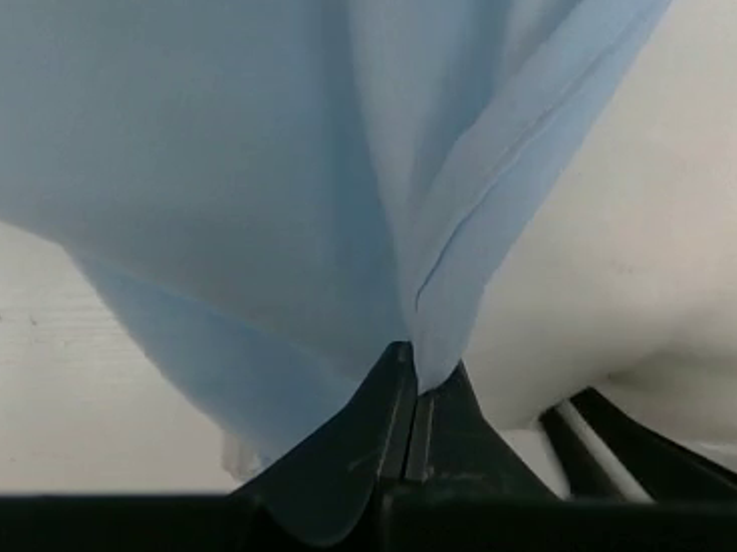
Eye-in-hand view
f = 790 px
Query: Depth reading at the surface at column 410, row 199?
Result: about 0.283 meters
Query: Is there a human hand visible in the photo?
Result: No, there is no human hand in view.
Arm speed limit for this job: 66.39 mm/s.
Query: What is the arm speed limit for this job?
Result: The arm speed limit is 66.39 mm/s.
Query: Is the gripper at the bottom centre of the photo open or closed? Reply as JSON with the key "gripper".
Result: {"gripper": "closed"}
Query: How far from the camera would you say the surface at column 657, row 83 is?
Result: about 0.288 meters
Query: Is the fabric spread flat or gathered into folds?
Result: Gathered into folds
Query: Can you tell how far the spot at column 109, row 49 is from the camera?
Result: about 0.273 meters
